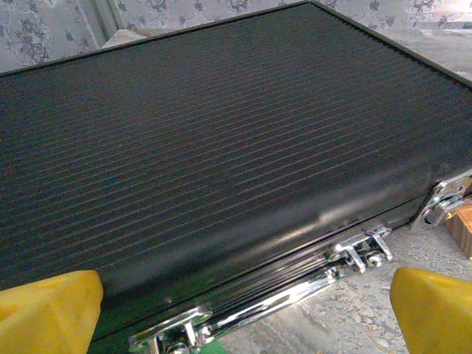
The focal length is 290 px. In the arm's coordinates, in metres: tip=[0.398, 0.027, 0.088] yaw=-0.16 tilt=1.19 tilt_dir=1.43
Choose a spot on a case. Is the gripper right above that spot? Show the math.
Case: pixel (222, 147)
Spot straight below the gripper: (249, 341)
Gap right in the image ≈ -0.010 m
Gap up in the image ≈ 0.064 m
Image right, in the arm's axes = (cos(yaw), sin(yaw)) = (cos(-0.16), sin(-0.16)) = (0.987, -0.159)
Image up, in the arm's axes = (-sin(yaw), cos(yaw)) = (0.159, 0.987)
Move = gap right × image right + gap up × image up = -0.010 × (0.987, -0.159) + 0.064 × (0.159, 0.987) = (0.000, 0.065) m
New position = tip + move = (0.398, 0.027) + (0.000, 0.065) = (0.398, 0.092) m
Distance to move = √(0.000² + 0.065²) = 0.065 m
Lined up (within 0.02 m)? 0.065 ≥ 0.02, so no
